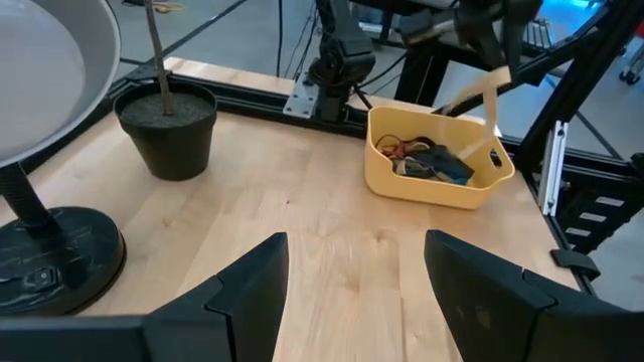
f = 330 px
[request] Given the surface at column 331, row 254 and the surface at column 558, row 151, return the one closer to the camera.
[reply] the surface at column 331, row 254
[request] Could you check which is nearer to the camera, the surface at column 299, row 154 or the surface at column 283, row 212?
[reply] the surface at column 283, row 212
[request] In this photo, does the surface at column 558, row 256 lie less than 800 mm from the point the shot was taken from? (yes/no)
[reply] yes
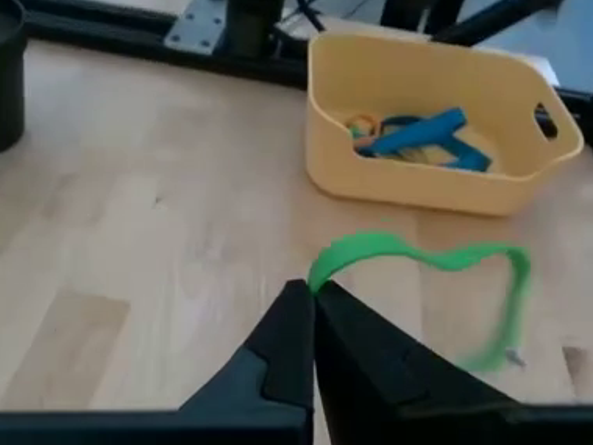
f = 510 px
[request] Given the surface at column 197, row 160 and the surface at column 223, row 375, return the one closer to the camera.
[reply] the surface at column 223, row 375
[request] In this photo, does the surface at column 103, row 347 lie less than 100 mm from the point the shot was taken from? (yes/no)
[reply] no
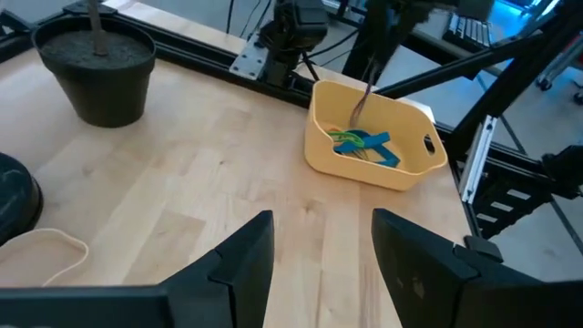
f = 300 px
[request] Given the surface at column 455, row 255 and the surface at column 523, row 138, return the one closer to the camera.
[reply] the surface at column 455, row 255
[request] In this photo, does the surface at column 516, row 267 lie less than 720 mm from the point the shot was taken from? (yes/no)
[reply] no
